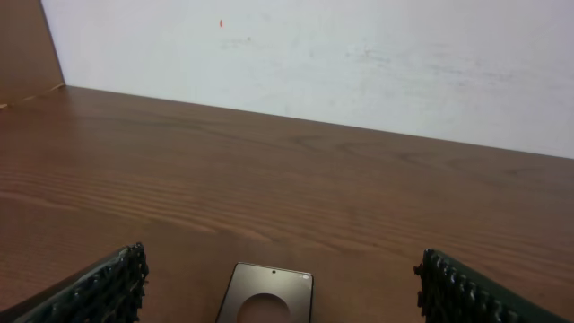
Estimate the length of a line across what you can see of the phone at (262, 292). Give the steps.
Actual size ≈ 7.7 cm
Edges: (226, 292), (312, 292)
Size in the image = 312 - 226 = 86 px
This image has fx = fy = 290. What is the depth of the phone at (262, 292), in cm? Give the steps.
Distance = focal length · actual size / size in the image = 290 · 7.7 / 86 = 26.0 cm
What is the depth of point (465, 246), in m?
0.35
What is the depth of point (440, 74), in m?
0.55
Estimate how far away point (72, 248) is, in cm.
28.5
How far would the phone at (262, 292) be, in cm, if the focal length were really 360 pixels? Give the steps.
Distance = focal length · actual size / size in the image = 360 · 7.7 / 86 = 32.2 cm
